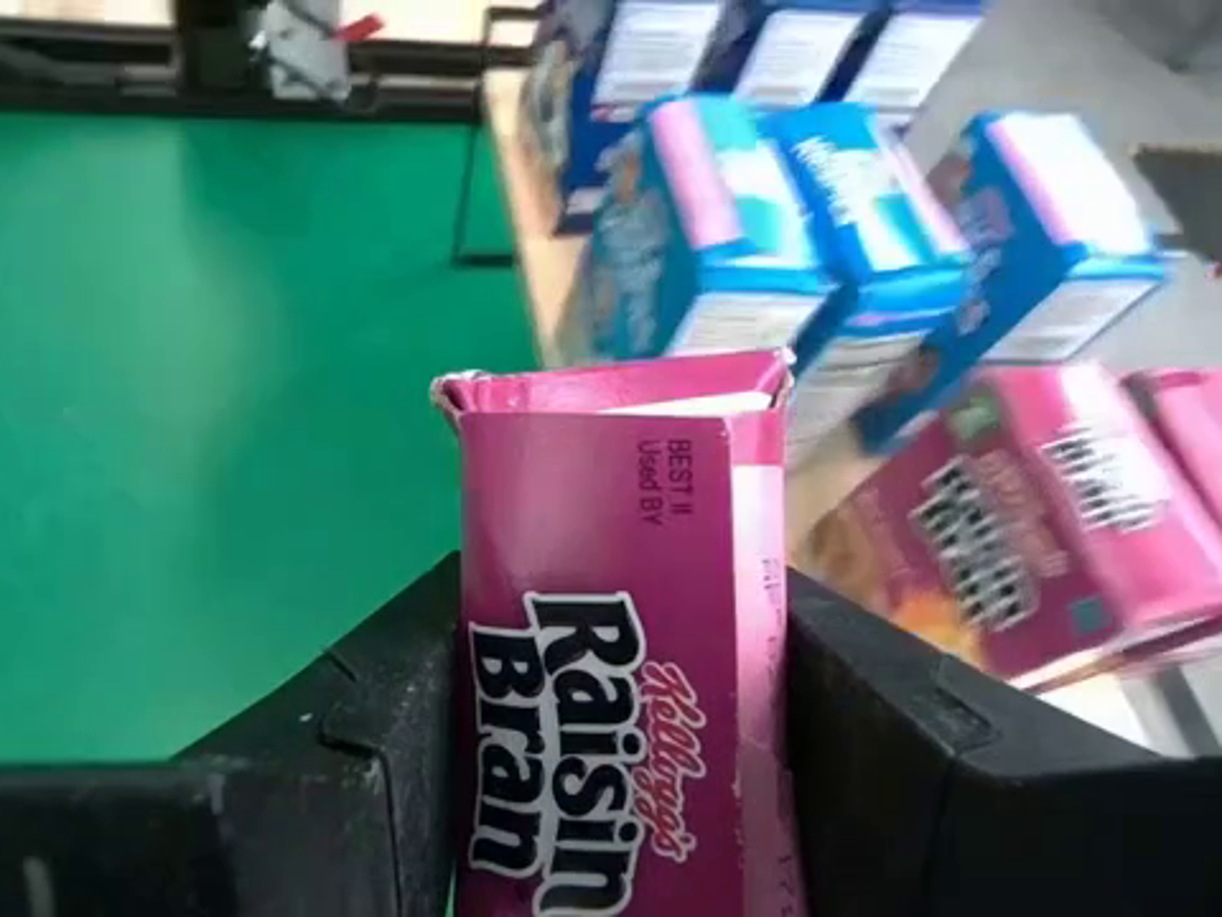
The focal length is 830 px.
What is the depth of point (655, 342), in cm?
24.6
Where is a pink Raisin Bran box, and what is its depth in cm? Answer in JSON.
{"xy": [622, 793], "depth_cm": 7.7}
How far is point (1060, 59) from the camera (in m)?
2.438
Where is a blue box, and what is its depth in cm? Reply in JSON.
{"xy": [889, 240], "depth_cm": 23.3}
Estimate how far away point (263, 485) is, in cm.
44.8
